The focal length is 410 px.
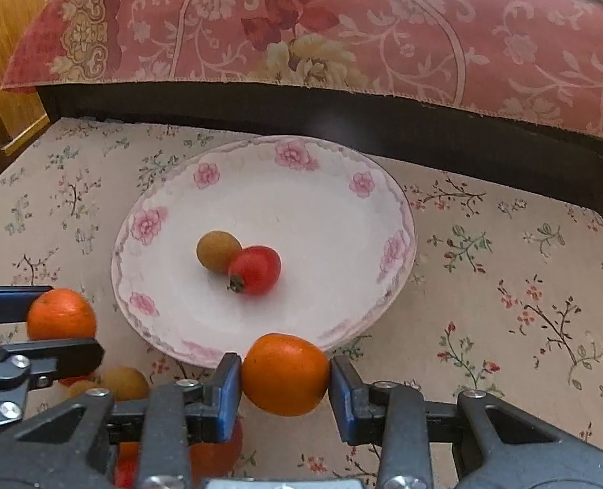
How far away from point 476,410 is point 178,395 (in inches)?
2.74

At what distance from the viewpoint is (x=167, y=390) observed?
0.09m

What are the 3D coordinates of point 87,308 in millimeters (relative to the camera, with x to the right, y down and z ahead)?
(-97, 28, 167)

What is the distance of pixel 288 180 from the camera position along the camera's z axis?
295mm

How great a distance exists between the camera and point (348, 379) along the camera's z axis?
11.3 centimetres

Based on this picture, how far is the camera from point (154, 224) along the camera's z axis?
0.27 meters

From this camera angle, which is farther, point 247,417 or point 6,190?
point 6,190

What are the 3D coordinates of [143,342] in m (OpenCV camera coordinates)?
(-0.095, 0.059, 0.231)

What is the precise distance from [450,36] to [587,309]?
200mm

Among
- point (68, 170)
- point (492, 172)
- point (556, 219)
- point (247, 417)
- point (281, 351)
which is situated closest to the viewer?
point (281, 351)

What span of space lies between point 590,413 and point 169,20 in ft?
1.41

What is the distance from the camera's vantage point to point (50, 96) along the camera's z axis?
1.382 feet

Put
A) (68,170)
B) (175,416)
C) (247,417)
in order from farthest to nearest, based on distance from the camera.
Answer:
1. (68,170)
2. (247,417)
3. (175,416)

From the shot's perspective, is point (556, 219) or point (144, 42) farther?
point (144, 42)

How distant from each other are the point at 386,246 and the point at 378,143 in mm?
114

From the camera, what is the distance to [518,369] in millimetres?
196

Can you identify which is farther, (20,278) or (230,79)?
(230,79)

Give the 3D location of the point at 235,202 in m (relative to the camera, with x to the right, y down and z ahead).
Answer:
(-0.047, -0.030, 0.291)

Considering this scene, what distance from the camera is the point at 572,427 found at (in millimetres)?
167

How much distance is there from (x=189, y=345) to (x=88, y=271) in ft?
0.41

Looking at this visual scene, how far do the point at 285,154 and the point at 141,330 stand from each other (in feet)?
0.54

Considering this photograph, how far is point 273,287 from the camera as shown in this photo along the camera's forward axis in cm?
24.3

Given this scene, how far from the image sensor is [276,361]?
0.13 meters
